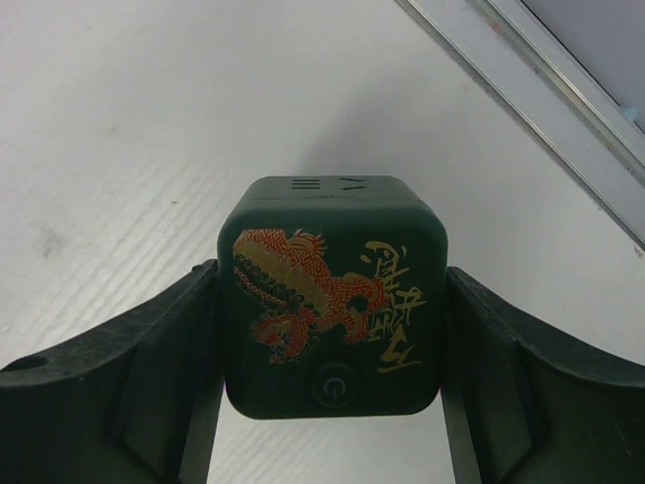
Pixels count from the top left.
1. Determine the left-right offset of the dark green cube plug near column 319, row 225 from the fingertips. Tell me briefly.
From here, 0.1 inches left.
